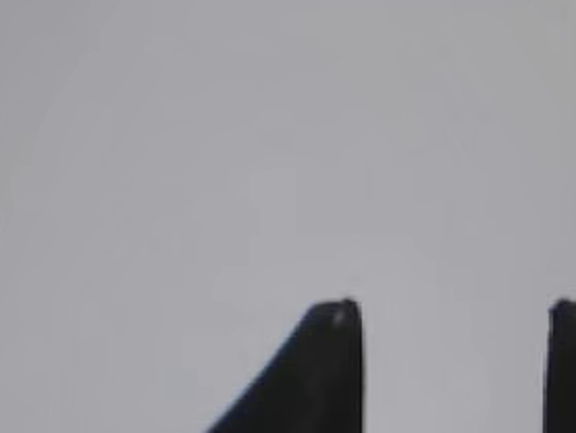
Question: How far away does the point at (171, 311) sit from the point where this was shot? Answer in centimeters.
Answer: 38.0

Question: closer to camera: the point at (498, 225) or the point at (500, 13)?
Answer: point at (498, 225)

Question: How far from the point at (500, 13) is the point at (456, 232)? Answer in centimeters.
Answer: 11.4

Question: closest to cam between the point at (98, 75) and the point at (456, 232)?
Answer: point at (456, 232)

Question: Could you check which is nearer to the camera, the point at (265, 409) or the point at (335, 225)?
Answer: point at (265, 409)

